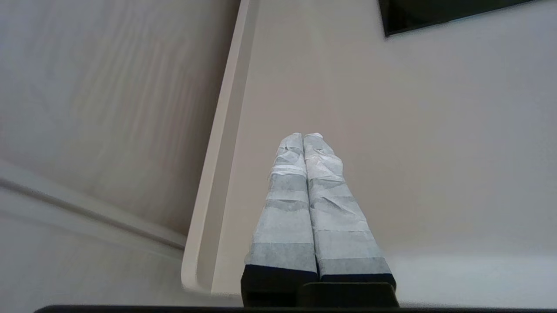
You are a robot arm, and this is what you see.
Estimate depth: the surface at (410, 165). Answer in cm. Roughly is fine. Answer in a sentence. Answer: Judging by eye, the surface at (410, 165) is 24 cm from the camera.
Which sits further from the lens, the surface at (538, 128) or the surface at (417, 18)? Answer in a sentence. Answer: Between the surface at (417, 18) and the surface at (538, 128), the more distant from the lens is the surface at (417, 18).
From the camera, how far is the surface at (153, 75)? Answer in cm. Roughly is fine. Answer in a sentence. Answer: From the lens, the surface at (153, 75) is about 30 cm away.
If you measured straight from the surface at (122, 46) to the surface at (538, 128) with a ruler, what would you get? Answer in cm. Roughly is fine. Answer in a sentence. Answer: Measured point to point, the surface at (122, 46) and the surface at (538, 128) are 36 cm apart.
